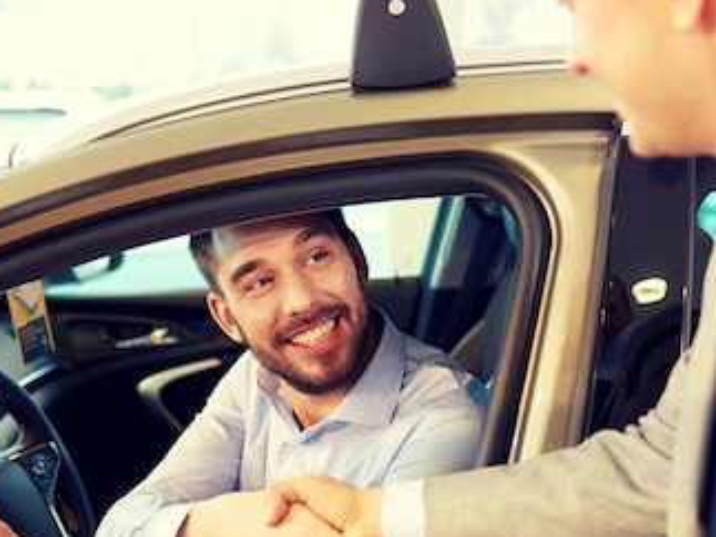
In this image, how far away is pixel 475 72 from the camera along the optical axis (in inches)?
62.4

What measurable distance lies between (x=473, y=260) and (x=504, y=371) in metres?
1.29

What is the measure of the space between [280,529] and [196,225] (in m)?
0.34

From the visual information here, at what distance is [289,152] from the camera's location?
1489mm

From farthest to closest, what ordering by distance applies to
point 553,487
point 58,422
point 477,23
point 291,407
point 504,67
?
point 477,23
point 58,422
point 291,407
point 504,67
point 553,487

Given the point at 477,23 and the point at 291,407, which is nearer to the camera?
the point at 291,407

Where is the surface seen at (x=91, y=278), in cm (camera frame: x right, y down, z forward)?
(-63, 3, 347)

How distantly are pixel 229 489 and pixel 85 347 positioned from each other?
119cm

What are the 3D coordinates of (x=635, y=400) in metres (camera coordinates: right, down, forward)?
(0.28, 0.13, 1.40)

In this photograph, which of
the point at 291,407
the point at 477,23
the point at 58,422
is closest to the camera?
the point at 291,407

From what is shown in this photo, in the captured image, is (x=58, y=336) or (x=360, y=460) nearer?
(x=360, y=460)

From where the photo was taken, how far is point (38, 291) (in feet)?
8.51

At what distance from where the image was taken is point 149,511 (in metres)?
1.84

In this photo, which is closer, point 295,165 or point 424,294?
point 295,165

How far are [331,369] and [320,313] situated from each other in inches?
2.9

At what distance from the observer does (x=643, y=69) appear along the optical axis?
1009 mm

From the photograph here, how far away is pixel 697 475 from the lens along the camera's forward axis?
104 centimetres

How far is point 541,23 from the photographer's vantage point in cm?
591

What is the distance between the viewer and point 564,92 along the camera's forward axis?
1477mm

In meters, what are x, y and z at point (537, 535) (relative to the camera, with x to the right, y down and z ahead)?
(0.17, 0.25, 1.33)

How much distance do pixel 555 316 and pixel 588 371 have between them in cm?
7

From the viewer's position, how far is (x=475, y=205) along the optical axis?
2.66 metres

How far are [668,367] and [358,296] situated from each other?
1.81 feet
